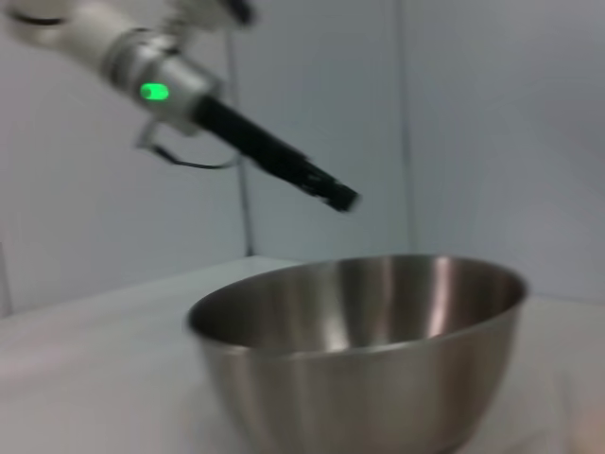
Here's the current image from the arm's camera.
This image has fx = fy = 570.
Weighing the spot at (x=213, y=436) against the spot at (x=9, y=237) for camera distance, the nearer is the spot at (x=213, y=436).
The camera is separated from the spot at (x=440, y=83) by 685 mm.
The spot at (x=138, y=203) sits 910 mm from the camera.
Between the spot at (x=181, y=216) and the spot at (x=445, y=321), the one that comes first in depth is the spot at (x=445, y=321).
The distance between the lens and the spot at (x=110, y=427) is 427 mm.
